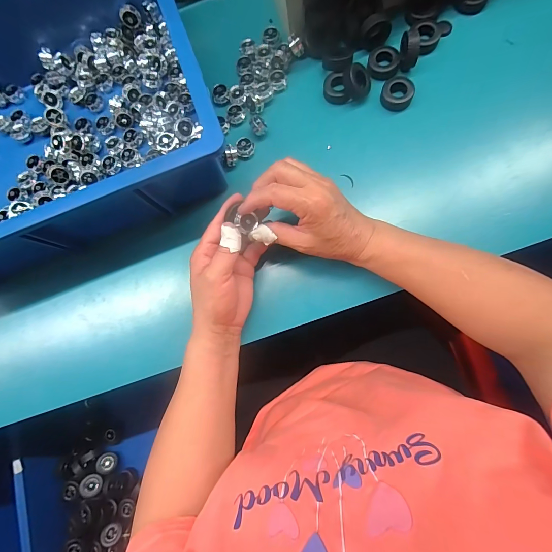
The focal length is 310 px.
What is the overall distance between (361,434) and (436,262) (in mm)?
169

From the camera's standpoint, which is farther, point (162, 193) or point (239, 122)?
point (239, 122)

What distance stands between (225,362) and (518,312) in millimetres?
273

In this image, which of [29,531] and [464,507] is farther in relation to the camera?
[29,531]

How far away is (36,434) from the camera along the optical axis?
0.56 meters

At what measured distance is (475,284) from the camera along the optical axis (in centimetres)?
28.6

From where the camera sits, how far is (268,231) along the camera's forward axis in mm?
317

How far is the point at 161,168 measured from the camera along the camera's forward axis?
29.8 centimetres

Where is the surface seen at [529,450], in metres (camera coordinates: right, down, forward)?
(0.165, 0.113, 0.206)

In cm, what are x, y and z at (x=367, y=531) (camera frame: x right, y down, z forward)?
(5.3, 14.6, 18.1)

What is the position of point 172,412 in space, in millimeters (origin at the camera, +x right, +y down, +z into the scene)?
(-106, 139, 318)

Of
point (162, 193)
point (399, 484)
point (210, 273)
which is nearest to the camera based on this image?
point (399, 484)

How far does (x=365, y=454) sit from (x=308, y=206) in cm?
20.2

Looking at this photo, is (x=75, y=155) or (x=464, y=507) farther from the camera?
(x=75, y=155)

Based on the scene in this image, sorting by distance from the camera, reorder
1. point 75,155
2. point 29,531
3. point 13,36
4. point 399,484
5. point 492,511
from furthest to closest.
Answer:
point 29,531
point 13,36
point 75,155
point 399,484
point 492,511

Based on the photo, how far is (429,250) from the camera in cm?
30.1

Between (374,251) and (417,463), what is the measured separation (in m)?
0.18

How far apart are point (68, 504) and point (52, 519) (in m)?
0.03

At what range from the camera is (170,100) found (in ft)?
1.33

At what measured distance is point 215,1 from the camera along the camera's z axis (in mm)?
472

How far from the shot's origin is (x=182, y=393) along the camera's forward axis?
317 millimetres

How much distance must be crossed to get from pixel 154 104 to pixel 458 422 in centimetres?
48.1

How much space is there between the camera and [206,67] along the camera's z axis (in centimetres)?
52.1
